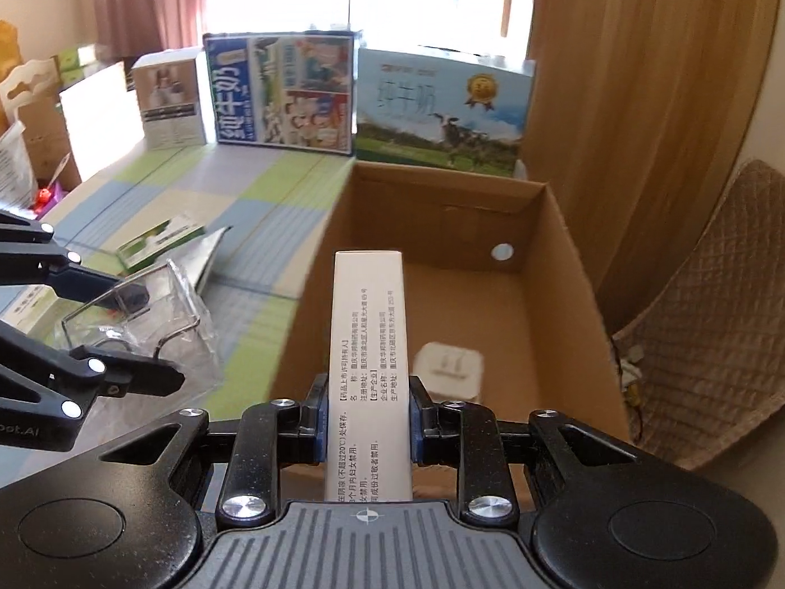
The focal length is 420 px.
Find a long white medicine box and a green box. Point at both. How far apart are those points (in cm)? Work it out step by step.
Long white medicine box: at (368, 346), depth ≈ 12.9 cm
Green box: at (160, 239), depth ≈ 48.6 cm
Difference across the image ≈ 27.1 cm
Depth difference = 48.6 - 12.9 = 35.7 cm
Distance = √(difference across the image² + depth difference²) = √(27.1² + 35.7²) = 44.8 cm
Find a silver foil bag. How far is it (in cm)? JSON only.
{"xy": [205, 256], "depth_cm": 43.6}
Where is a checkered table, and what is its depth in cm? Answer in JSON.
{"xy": [256, 200], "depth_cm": 60.6}
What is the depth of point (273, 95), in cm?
65.8
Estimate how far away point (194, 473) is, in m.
0.073
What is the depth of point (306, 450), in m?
0.094
